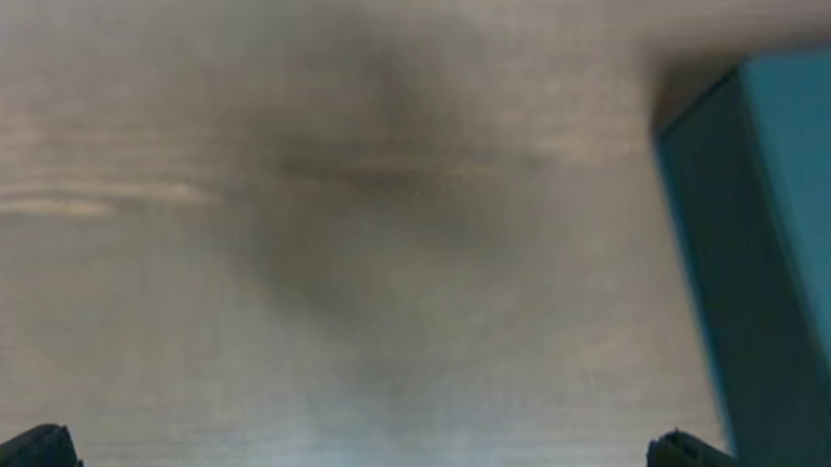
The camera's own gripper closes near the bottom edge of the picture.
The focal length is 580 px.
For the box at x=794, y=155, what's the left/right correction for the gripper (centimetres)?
For the box at x=794, y=155: 17.2 cm right.
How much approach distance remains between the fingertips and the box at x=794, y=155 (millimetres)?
Around 153 mm to go.
